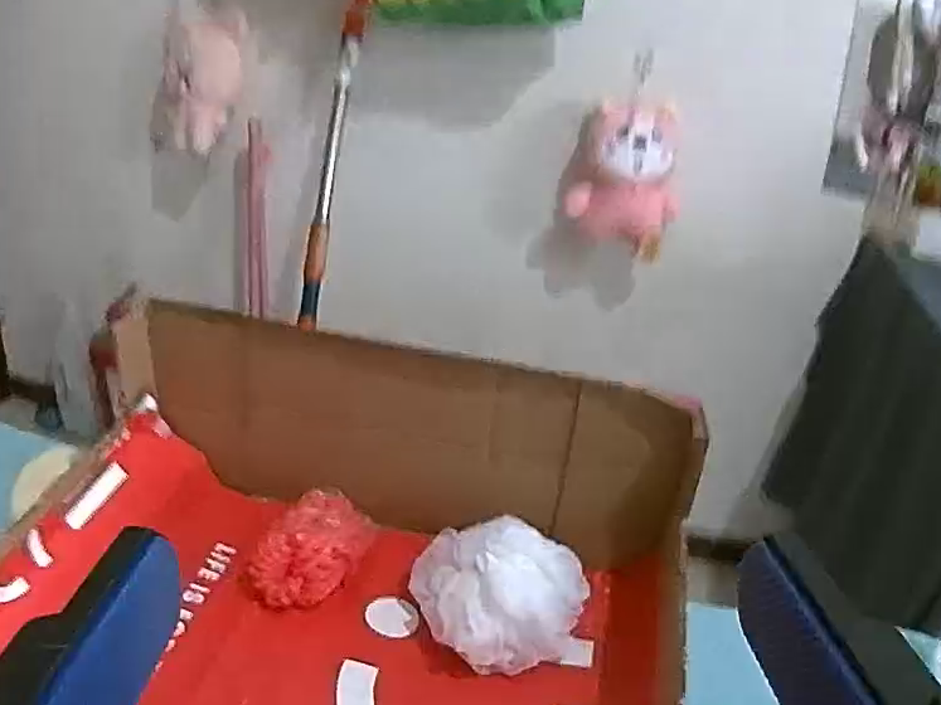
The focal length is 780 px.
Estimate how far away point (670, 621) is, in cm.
37.8
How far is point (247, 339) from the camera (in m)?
0.474
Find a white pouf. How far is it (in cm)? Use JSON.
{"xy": [500, 592], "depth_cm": 39.2}
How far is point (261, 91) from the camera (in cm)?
134.4
